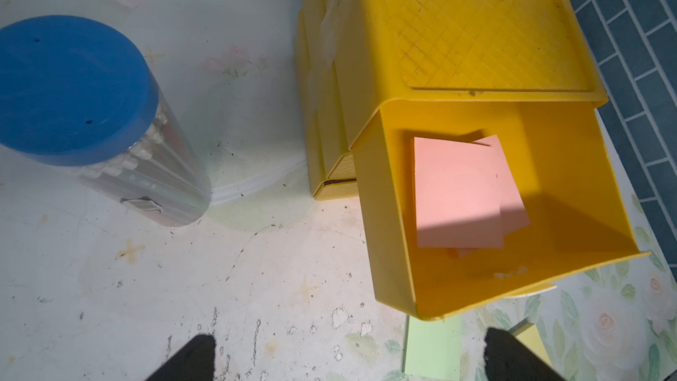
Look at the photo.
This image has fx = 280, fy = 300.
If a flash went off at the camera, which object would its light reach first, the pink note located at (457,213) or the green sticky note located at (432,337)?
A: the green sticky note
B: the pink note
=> B
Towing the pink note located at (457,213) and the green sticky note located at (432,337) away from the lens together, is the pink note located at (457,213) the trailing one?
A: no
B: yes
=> B
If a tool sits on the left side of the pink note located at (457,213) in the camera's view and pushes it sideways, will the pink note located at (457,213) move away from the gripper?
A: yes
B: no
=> A
